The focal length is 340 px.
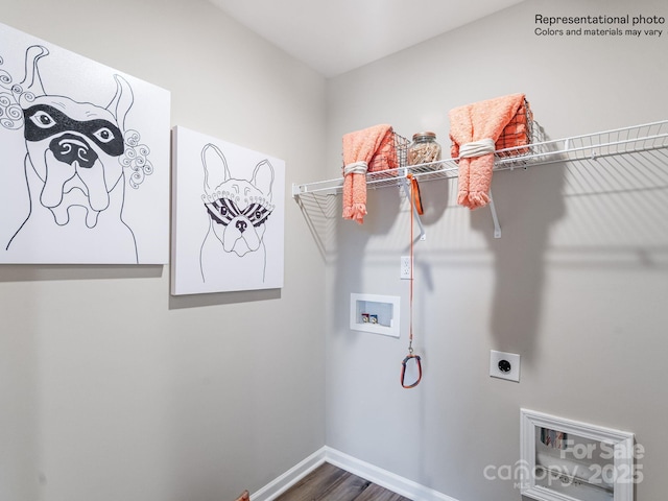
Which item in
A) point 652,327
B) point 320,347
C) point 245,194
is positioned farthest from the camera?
point 320,347

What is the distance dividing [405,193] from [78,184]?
55.3 inches

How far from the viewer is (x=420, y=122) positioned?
178 centimetres

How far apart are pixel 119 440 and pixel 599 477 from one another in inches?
71.9

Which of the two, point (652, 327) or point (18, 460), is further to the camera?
point (652, 327)

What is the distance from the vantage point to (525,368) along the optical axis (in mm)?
1472

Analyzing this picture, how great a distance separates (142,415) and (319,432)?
1.13 meters

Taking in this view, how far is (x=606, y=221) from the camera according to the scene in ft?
4.31

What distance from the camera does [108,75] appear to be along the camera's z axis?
1.17m

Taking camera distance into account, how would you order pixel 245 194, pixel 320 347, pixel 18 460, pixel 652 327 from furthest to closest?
pixel 320 347
pixel 245 194
pixel 652 327
pixel 18 460

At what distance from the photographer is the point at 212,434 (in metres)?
1.52

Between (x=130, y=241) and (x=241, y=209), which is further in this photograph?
(x=241, y=209)

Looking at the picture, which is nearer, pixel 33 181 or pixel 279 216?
pixel 33 181

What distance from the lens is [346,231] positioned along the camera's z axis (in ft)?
6.76

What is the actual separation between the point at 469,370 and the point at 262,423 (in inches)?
41.8

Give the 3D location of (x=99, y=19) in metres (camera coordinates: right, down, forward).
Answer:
(-0.82, -0.80, 1.18)

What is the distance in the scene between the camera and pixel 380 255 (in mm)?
1918

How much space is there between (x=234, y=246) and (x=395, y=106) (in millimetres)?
1154

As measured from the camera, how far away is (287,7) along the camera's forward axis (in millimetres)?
1568

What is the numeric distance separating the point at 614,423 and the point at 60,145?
2.18 metres

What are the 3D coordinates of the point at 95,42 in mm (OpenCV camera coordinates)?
(-822, -718, 1173)

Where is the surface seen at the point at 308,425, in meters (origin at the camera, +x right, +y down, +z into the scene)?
(-0.15, 1.03, 2.01)

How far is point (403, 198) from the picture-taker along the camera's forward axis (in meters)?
1.83
